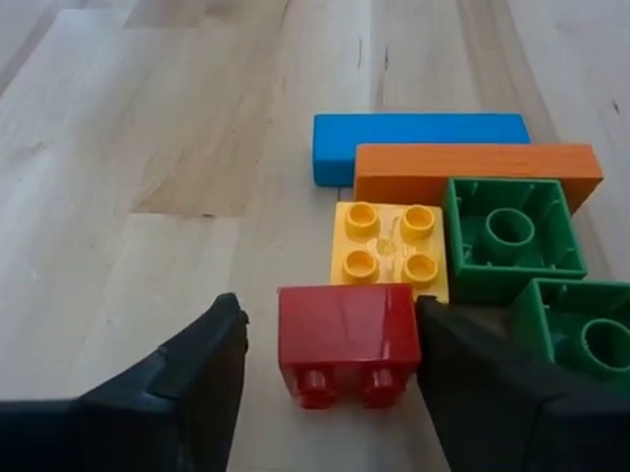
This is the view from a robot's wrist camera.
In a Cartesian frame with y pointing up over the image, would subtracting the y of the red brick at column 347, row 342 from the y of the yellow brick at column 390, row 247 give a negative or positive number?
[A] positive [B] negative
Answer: A
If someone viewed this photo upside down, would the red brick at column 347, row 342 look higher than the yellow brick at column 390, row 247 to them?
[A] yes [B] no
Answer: A
